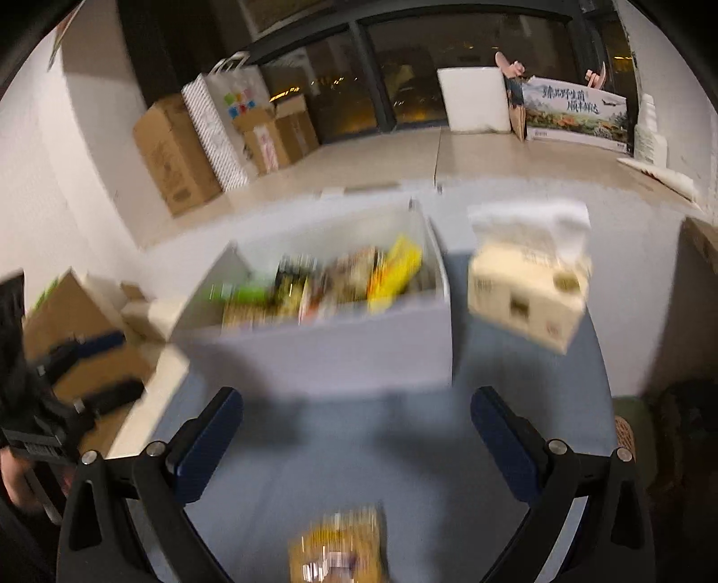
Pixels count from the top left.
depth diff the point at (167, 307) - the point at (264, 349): 59.7 centimetres
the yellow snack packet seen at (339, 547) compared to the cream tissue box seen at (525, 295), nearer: The yellow snack packet
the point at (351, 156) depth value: 58.0 centimetres
